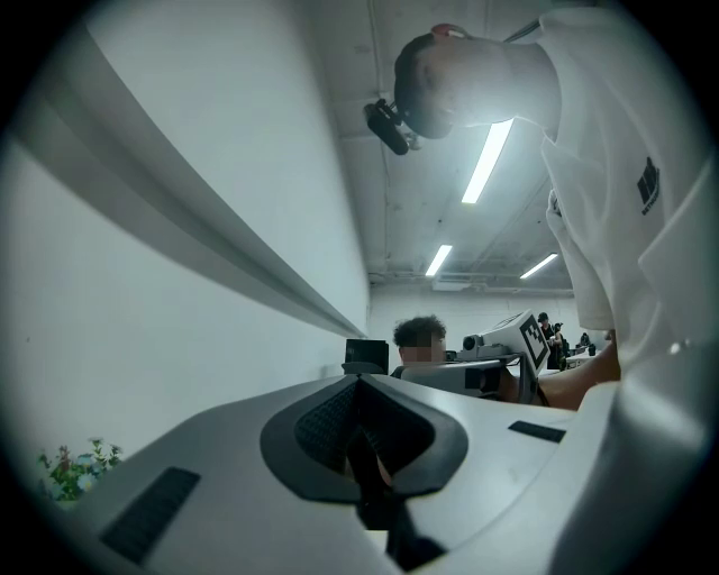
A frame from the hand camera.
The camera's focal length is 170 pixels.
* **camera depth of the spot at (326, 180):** 1.20 m
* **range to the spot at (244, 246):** 0.57 m
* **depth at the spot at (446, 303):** 4.78 m
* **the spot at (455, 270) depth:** 4.36 m
